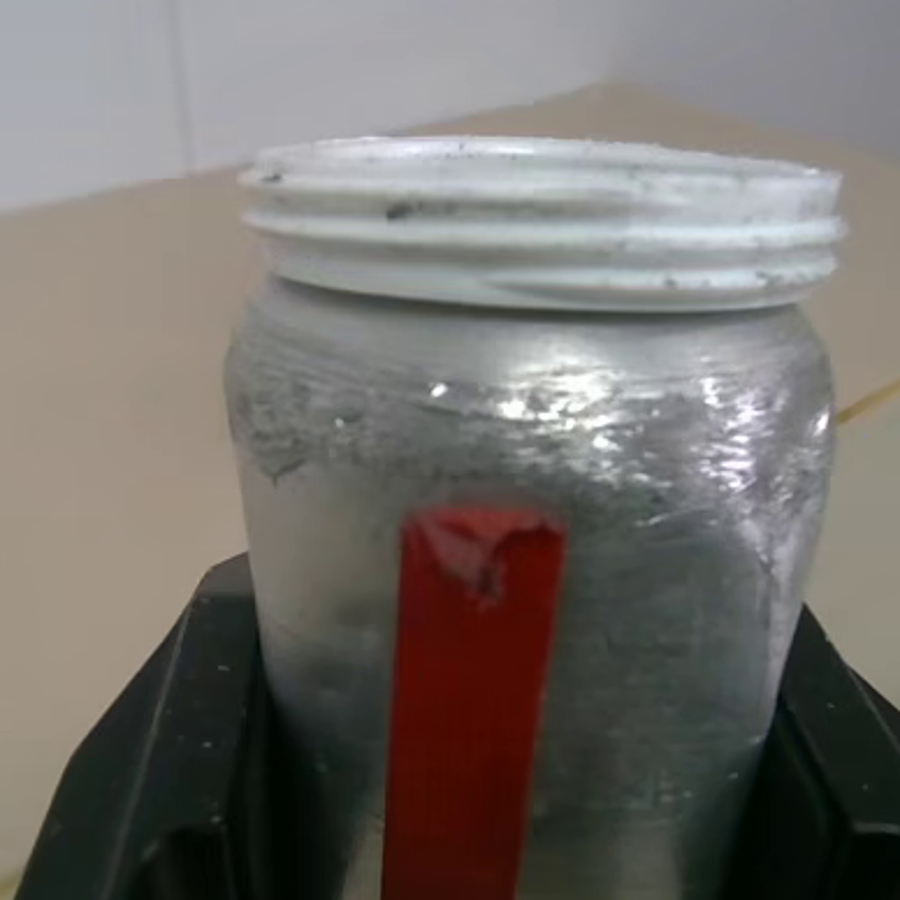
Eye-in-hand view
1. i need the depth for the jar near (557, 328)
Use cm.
5.6
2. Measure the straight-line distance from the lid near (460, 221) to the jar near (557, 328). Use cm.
0.9
